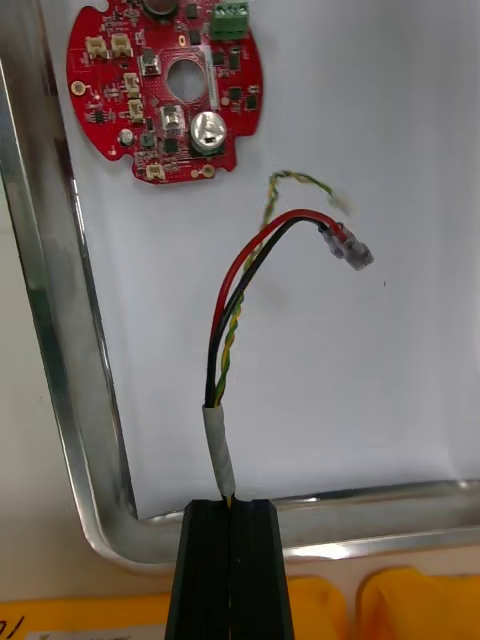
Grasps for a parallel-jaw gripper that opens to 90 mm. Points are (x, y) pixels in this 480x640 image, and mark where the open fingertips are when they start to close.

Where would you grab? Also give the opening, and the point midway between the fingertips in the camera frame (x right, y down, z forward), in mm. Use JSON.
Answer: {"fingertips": [[169, 118], [242, 154]], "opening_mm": 38, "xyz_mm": [-12, -87, 188]}

